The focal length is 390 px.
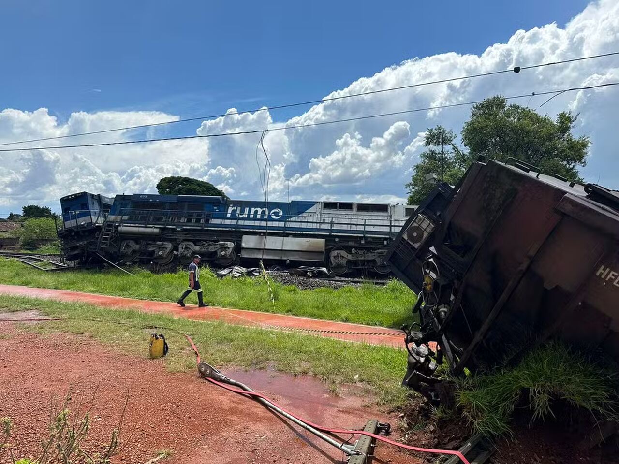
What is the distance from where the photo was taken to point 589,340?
2943mm

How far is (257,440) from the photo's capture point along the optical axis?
357 centimetres

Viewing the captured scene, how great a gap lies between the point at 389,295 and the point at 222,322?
21.2 feet

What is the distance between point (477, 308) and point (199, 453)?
113 inches

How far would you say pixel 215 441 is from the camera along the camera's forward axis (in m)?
3.47

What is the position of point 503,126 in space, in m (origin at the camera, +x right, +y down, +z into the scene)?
(13.58, -7.39, 27.34)

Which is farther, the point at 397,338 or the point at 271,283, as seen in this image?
the point at 271,283

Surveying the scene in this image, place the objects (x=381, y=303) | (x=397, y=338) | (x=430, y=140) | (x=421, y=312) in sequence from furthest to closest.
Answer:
1. (x=430, y=140)
2. (x=381, y=303)
3. (x=397, y=338)
4. (x=421, y=312)

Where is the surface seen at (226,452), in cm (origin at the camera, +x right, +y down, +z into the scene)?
(-71, 187, 332)

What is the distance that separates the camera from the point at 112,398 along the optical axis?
4086 mm

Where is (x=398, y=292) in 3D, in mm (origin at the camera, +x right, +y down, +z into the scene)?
(3158, 2148, 13836)

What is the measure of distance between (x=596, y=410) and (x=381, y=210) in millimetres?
17188

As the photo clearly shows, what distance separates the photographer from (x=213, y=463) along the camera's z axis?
3152 millimetres

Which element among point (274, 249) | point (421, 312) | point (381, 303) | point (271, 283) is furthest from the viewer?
point (274, 249)

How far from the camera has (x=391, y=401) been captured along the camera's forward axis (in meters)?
4.57

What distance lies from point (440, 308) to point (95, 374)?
163 inches

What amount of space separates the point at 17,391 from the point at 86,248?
59.5 feet

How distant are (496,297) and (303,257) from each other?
15.9 m

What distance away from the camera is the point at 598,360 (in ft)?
9.57

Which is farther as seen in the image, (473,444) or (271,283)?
(271,283)

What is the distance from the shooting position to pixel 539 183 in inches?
130

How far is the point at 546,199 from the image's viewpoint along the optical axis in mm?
3221
